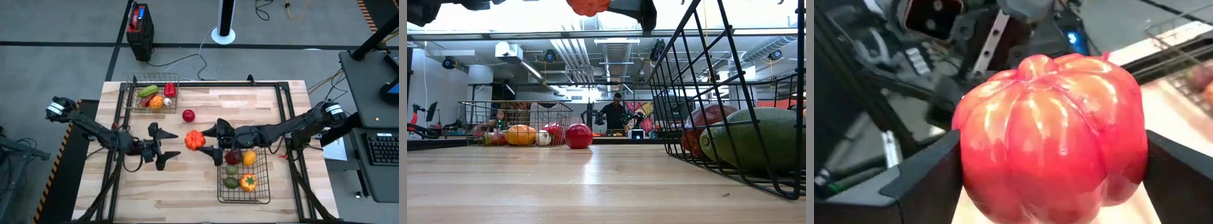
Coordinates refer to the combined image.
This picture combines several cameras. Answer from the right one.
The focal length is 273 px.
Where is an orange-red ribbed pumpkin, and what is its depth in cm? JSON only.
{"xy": [1052, 146], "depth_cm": 8.1}
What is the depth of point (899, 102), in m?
3.04
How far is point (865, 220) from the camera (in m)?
0.05
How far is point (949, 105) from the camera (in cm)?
23.6
